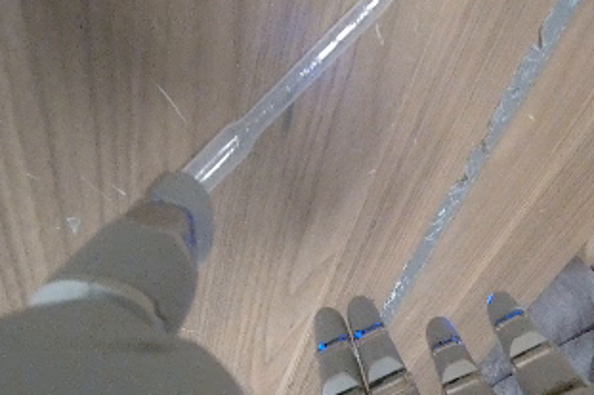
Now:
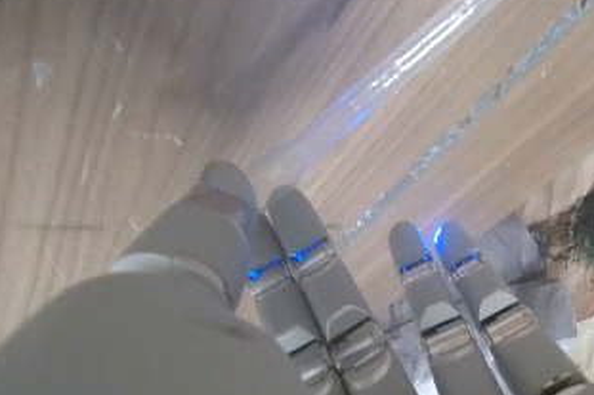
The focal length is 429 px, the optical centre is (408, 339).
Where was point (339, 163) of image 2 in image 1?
[345, 244]
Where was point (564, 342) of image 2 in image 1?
out of view
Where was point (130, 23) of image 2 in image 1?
[123, 175]
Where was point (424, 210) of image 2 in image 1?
[462, 272]
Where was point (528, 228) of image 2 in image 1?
[592, 268]
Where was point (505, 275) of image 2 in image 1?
[580, 321]
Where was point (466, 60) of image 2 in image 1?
[435, 126]
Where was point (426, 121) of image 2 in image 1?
[420, 188]
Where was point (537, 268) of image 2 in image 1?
out of view
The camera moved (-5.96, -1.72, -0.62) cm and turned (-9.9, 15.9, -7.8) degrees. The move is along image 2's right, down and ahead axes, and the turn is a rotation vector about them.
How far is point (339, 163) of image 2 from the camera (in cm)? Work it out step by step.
Match in image 1: (345, 244)
Lens distortion: small, but non-square pixels can throw off triangulation
Estimated depth ≈ 24.0 cm
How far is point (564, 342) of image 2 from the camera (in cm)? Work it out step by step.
Match in image 1: out of view, so can't triangulate
Estimated depth ≈ 50.5 cm
